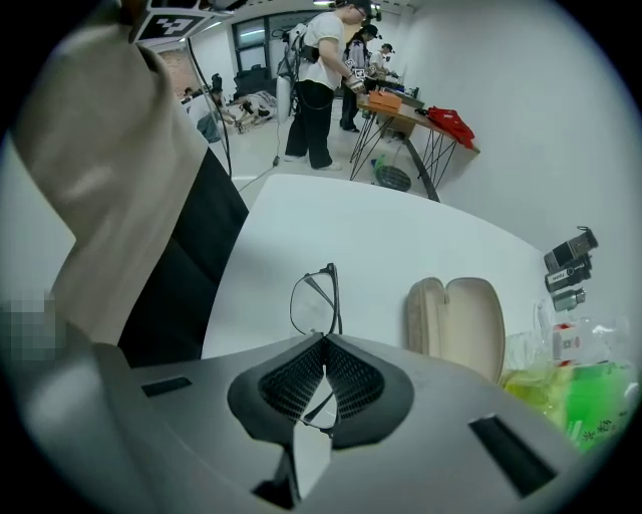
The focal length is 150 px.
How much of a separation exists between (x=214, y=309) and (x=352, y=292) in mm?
187

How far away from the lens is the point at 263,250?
0.693ft

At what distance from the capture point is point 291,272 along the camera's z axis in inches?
7.90

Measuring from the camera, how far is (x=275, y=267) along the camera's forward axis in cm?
20.2

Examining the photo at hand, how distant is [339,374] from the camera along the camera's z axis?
84 millimetres

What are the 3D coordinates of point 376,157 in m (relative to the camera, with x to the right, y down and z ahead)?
(0.659, -1.266, 1.631)

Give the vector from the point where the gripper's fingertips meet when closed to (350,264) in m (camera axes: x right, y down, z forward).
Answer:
(0.045, -0.044, 0.104)

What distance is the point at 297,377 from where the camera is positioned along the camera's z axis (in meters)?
0.073

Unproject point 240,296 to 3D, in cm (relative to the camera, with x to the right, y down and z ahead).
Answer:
(-11.0, 5.0, 18.2)

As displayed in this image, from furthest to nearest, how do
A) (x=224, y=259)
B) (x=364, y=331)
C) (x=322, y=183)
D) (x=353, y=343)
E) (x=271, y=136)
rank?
1. (x=271, y=136)
2. (x=322, y=183)
3. (x=224, y=259)
4. (x=364, y=331)
5. (x=353, y=343)

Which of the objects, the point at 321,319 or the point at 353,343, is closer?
the point at 353,343

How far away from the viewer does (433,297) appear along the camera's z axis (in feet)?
0.591

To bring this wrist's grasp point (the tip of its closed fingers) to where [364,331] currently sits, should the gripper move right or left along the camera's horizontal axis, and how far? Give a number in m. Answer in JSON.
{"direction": "right", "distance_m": 0.057}

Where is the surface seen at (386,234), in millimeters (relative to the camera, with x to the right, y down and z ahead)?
(103, -39, 237)

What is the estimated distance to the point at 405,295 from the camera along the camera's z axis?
0.195 metres

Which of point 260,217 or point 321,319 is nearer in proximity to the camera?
point 321,319

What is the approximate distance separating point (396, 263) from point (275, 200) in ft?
0.751

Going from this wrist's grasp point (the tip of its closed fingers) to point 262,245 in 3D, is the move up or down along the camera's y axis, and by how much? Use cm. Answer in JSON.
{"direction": "up", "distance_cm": 7.2}

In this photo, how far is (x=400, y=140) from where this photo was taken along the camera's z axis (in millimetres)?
1955

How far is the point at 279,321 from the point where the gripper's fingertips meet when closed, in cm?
8.6

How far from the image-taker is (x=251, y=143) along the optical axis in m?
1.677

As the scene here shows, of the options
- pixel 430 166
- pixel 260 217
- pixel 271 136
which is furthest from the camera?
pixel 271 136

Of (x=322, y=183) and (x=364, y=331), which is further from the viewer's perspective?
(x=322, y=183)

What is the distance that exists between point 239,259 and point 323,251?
0.124m

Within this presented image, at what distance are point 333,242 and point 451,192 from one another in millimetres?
1592

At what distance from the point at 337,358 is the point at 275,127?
2906 millimetres

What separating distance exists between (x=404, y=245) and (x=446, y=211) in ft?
0.569
